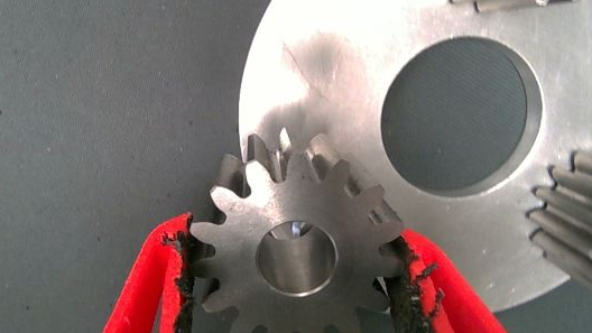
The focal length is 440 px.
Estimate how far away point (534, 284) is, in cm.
14.8
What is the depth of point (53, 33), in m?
0.135
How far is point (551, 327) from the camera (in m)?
0.161
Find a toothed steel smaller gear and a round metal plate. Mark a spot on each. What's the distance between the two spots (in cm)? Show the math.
Toothed steel smaller gear: at (299, 259), depth ≈ 9.3 cm
Round metal plate: at (357, 9), depth ≈ 13.0 cm
Difference in the image plane ≈ 6.7 cm
Depth difference = 13.0 - 9.3 = 3.7 cm
Distance = √(difference in the image plane² + depth difference²) = √(6.7² + 3.7²) = 7.7 cm
